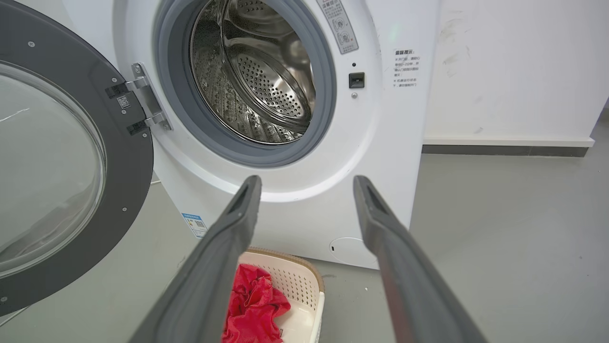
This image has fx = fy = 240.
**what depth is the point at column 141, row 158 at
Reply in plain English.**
Measured from the camera, the point at column 141, row 158 is 48.2 cm away.

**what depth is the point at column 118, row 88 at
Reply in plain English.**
Measured from the camera, the point at column 118, row 88 is 42.6 cm away.

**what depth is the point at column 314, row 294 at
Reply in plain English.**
Measured from the camera, the point at column 314, row 294 is 50.9 cm away.

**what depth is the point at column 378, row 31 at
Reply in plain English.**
Measured from the camera, the point at column 378, row 31 is 29.1 cm away.

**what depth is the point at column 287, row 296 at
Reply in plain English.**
Measured from the camera, the point at column 287, row 296 is 57.1 cm away.

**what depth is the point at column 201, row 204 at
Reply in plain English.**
Measured from the camera, the point at column 201, row 204 is 63.2 cm away.

